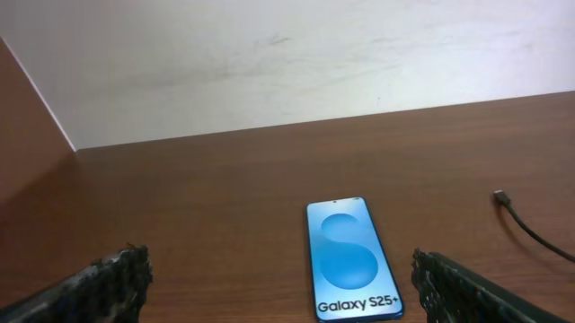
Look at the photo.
1. Quick one: depth of the spot at (x=248, y=280) (cm)?
29.4 cm.
2. distance from camera to the spot at (x=39, y=105) (cm)?
61.2 cm.
3. Measure the straight-line distance from the spot at (x=494, y=118) to the spot at (x=248, y=280). Give it in cm.
49.9 cm.
4. Tell me if the spot at (x=368, y=213) is farther away than the spot at (x=494, y=118).
No.
